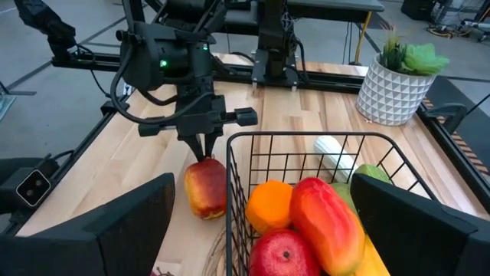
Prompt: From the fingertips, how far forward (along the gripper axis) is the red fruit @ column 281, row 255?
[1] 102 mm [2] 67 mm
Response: 1

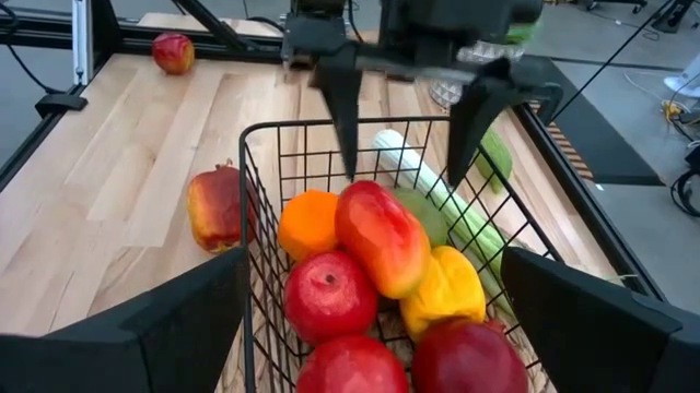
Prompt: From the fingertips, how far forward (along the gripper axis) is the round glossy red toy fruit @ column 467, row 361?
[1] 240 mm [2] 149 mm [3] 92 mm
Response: 3

